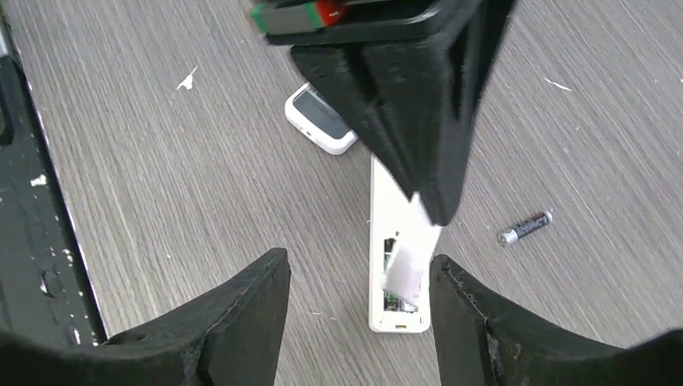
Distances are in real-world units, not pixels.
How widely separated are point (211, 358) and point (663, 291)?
33.9cm

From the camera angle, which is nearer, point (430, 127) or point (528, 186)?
point (430, 127)

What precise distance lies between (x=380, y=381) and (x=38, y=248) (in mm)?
225

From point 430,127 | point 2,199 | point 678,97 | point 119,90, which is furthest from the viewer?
point 678,97

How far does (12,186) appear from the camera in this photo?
28.8 cm

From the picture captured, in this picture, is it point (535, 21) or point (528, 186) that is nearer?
point (528, 186)

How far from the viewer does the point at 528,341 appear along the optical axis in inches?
2.79

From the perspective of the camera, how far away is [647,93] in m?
0.363

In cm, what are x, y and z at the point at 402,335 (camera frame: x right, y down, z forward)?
(3.9, 9.1, 27.2)

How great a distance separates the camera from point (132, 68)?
0.330 meters

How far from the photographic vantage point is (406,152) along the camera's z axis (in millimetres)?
141

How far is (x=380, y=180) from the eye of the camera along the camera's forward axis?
28.9 cm

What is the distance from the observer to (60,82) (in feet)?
1.054

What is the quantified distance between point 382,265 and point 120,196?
17.7 cm

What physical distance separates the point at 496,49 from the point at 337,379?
0.671ft

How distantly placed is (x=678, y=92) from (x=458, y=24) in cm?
37.3

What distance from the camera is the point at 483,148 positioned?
0.329 meters

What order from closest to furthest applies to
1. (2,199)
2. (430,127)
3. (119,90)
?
(430,127)
(2,199)
(119,90)

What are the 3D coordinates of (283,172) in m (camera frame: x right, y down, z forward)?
(-0.040, -0.014, 0.309)

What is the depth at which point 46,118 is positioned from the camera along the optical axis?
310 millimetres

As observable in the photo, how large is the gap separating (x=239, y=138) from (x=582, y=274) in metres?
0.261

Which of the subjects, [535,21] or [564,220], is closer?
[564,220]

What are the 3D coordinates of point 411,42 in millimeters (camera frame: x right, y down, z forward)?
(17, -36, 106)
